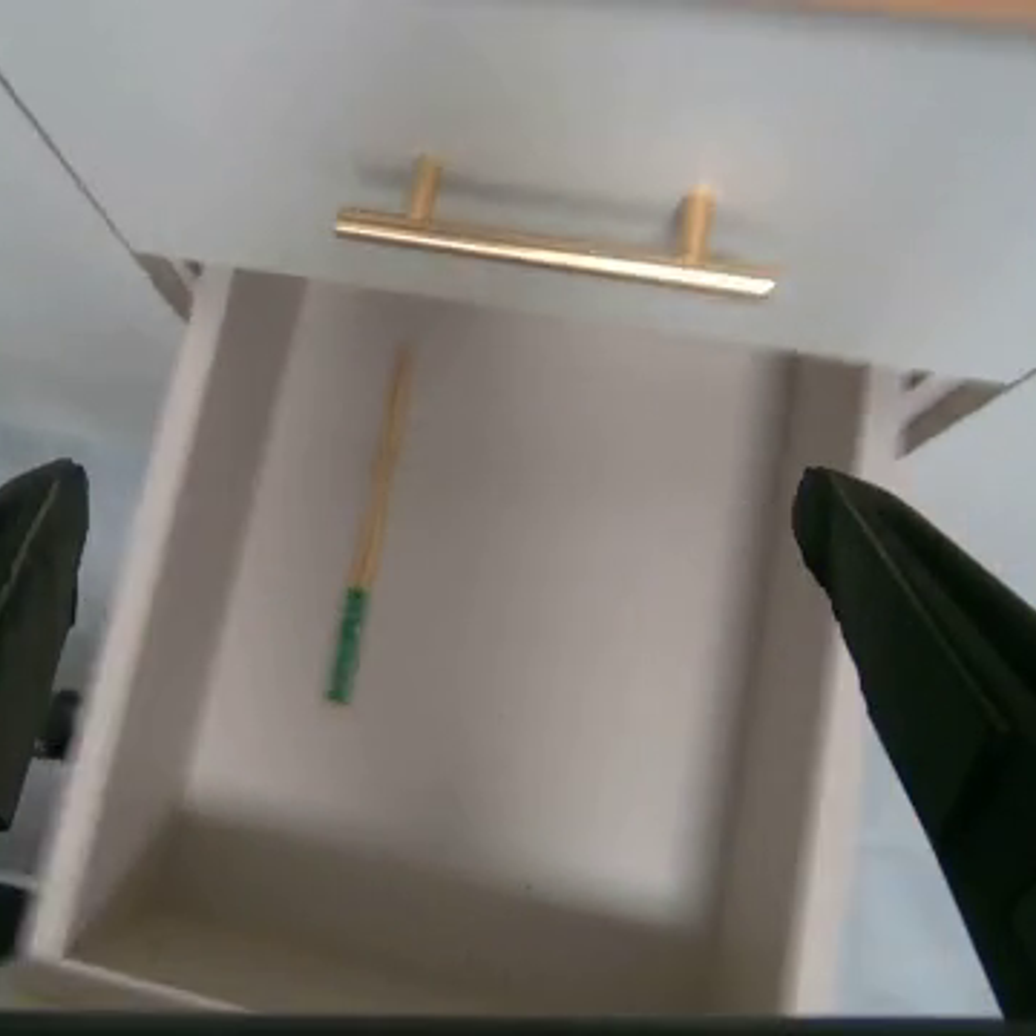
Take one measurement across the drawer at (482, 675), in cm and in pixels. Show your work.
Real size ≈ 35.3 cm
Edges: (107, 630), (847, 719)
Size in the image = √((847 − 107)² + (719 − 630)²) = 745 px
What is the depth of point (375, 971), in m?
0.551
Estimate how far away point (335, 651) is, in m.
0.591
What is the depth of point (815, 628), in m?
0.458
